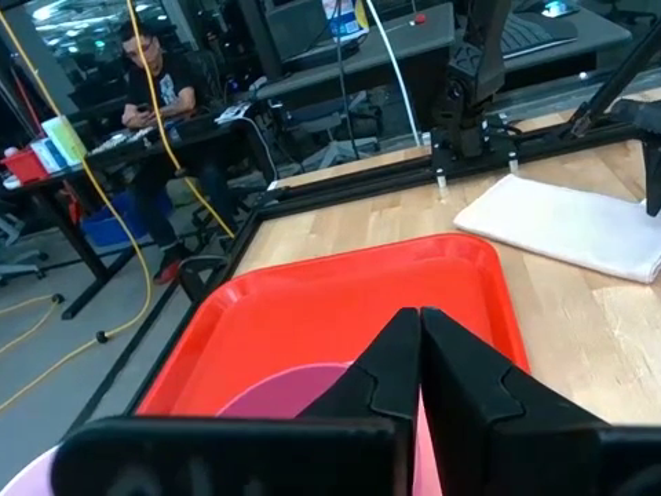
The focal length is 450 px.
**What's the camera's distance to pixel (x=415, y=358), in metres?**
0.076 metres

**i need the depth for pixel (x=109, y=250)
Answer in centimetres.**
307.3 centimetres

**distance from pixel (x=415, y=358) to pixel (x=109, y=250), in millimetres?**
3343 millimetres

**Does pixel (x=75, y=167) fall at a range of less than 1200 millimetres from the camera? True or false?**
False

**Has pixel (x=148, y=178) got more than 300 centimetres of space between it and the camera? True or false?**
False

